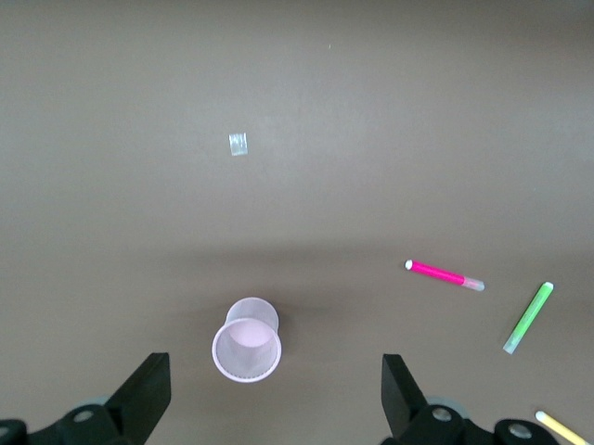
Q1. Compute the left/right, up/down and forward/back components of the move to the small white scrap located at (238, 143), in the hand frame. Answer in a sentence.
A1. Expressed in the hand's own frame, the displacement to the small white scrap located at (238, 143) is 0.081 meters left, 0.152 meters up and 0.378 meters forward.

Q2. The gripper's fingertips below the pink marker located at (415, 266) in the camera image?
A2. Yes.

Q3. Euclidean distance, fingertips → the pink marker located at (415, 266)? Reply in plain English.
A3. Straight-line range from the fingertips to the pink marker located at (415, 266): 0.434 meters.

